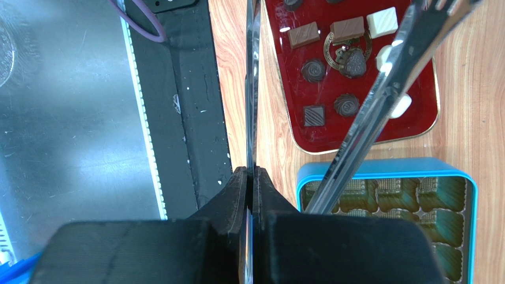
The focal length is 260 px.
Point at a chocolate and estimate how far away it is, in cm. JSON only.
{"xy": [304, 34], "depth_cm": 29.6}
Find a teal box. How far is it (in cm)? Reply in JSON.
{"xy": [425, 191], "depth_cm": 29.2}
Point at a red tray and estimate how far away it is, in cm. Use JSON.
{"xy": [318, 140], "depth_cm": 33.0}
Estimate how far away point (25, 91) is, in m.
0.415
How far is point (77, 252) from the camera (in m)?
0.033
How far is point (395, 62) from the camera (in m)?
0.093
